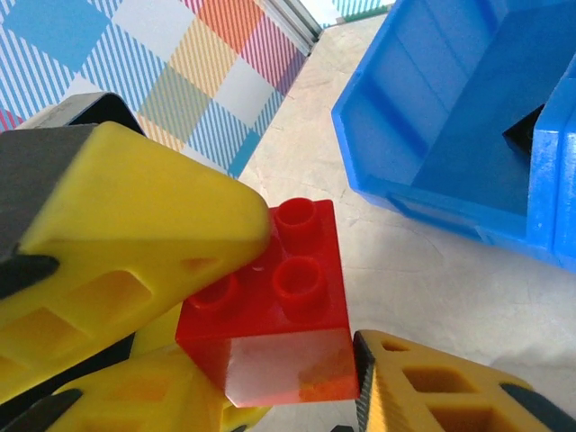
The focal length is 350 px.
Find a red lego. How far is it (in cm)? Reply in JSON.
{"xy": [266, 330], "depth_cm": 6.6}
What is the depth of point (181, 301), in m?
0.066
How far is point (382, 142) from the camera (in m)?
0.286
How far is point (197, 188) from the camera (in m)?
0.067
